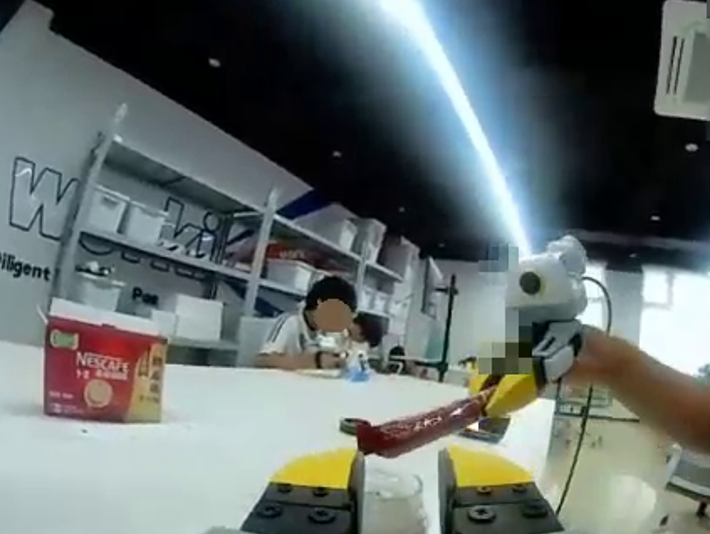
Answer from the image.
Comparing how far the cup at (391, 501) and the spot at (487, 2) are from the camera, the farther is the spot at (487, 2).
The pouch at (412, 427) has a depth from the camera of 0.18 m.
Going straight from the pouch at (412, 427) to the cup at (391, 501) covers 0.05 m.
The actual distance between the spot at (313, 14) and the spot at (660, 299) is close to 5.46 m.
